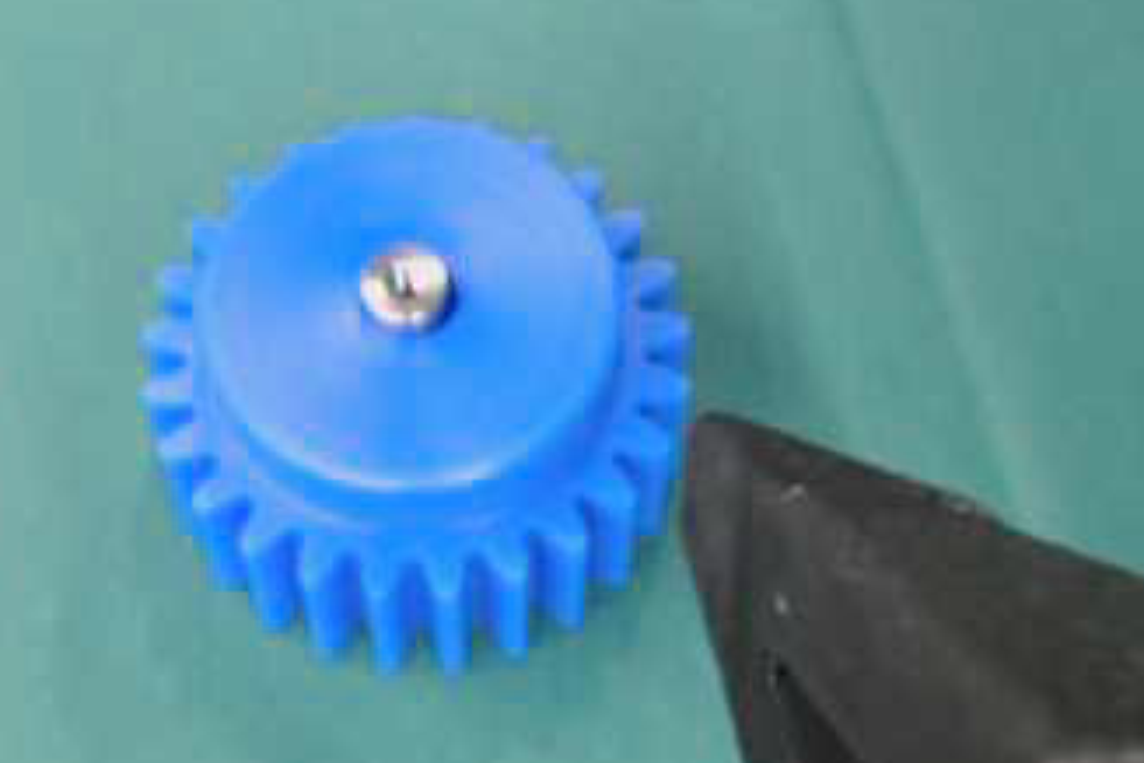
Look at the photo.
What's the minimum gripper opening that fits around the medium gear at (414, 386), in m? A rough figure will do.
0.08 m
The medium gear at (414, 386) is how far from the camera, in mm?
309 mm
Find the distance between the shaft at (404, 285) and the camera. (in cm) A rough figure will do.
31 cm
